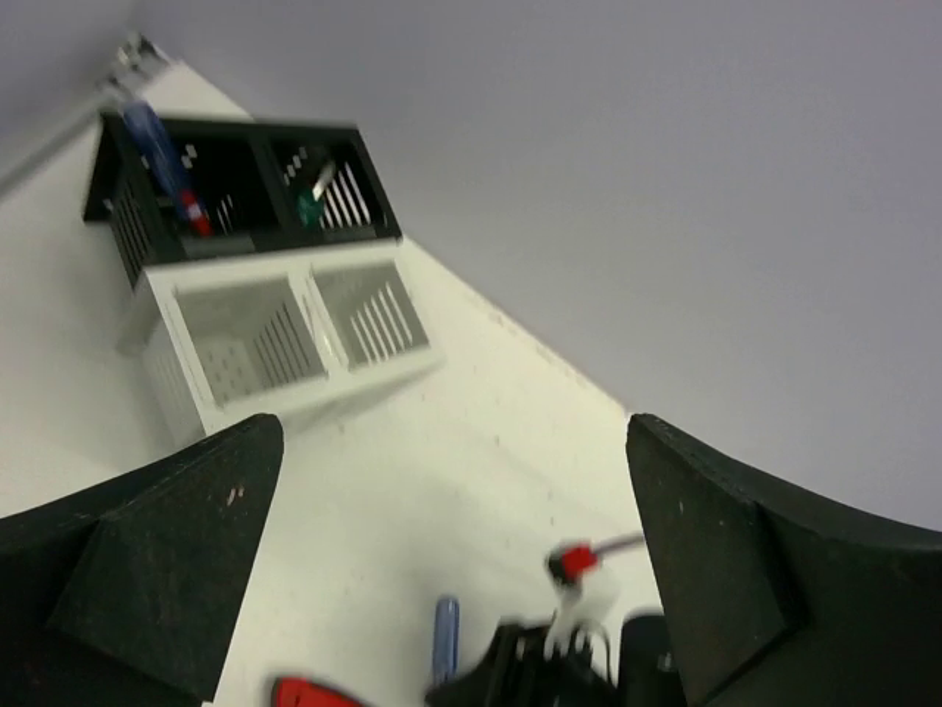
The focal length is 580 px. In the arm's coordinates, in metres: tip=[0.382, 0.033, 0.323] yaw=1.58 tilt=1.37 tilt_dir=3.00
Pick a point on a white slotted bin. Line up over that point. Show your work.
White slotted bin: pixel (305, 338)
Spot straight below the gripper: (176, 552)
Error right in the image ≈ 0.031 m
Error up in the image ≈ 0.126 m
Image right, in the arm's axes = (cos(yaw), sin(yaw)) = (cos(1.58), sin(1.58)) = (-0.009, 1.000)
Image up, in the arm's axes = (-sin(yaw), cos(yaw)) = (-1.000, -0.009)
Move = error right × image right + error up × image up = 0.031 × (-0.009, 1.000) + 0.126 × (-1.000, -0.009) = (-0.126, 0.030) m
Target = tip + move = (0.382, 0.033) + (-0.126, 0.030) = (0.256, 0.063) m
Distance to move = √((-0.126)² + 0.030²) = 0.130 m
Lined up before the move (within 0.02 m)? 0.130 ≥ 0.02, so no
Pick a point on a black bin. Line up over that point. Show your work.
Black bin: pixel (250, 170)
Spot straight below the gripper: (176, 552)
Error right in the image ≈ -0.023 m, after correcting for the viewing angle (in raw pixels, the point is right of the landing spot)
Error up in the image ≈ 0.244 m
Image right, in the arm's axes = (cos(yaw), sin(yaw)) = (cos(1.58), sin(1.58)) = (-0.009, 1.000)
Image up, in the arm's axes = (-sin(yaw), cos(yaw)) = (-1.000, -0.009)
Move = error right × image right + error up × image up = -0.023 × (-0.009, 1.000) + 0.244 × (-1.000, -0.009) = (-0.244, -0.025) m
Target = tip + move = (0.382, 0.033) + (-0.244, -0.025) = (0.138, 0.008) m
Distance to move = √((-0.244)² + (-0.025)²) = 0.245 m
Lined up before the move (within 0.02 m)? 0.245 ≥ 0.02, so no
